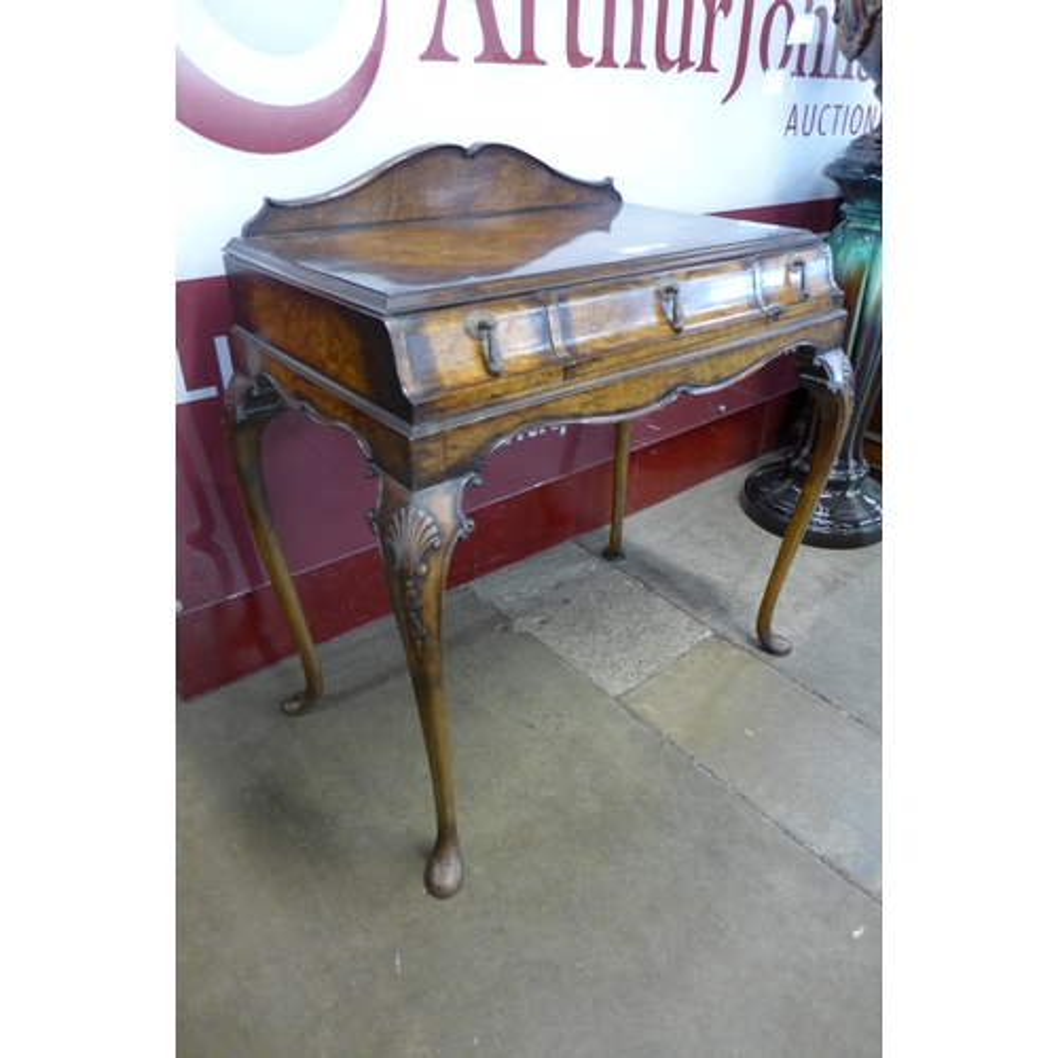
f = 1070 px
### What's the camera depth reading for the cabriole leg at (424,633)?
131cm or so.

